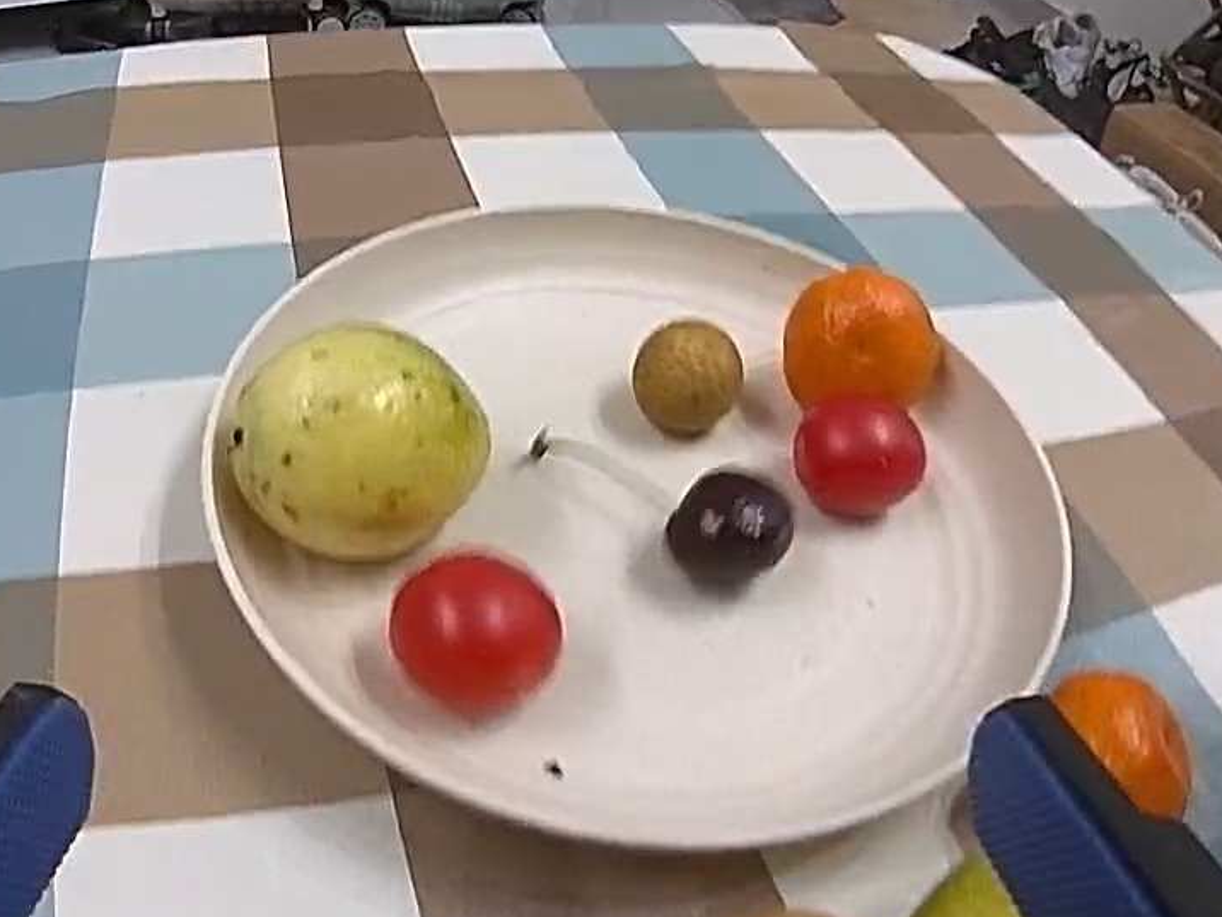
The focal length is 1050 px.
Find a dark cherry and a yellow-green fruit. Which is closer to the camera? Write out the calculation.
Dark cherry: at (726, 530), depth: about 22.2 cm
Yellow-green fruit: at (355, 441), depth: about 20.1 cm
Depths: 20.1 < 22.2
Closer to the camera: yellow-green fruit
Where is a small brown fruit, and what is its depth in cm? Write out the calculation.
Location: (688, 376)
Opposite edges: (646, 417), (729, 333)
Apparent span = sqrt((729 - 646)^2 + (417 - 333)^2) = 118 px
Actual span: about 3.0 cm
Depth = focal length * actual span / apparent span = 1050 * 3.0 / 118 = 26.7 cm
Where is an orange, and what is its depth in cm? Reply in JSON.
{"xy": [859, 340], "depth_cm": 25.9}
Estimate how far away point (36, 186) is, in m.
0.345
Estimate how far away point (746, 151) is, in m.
0.413
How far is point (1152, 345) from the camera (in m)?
0.339
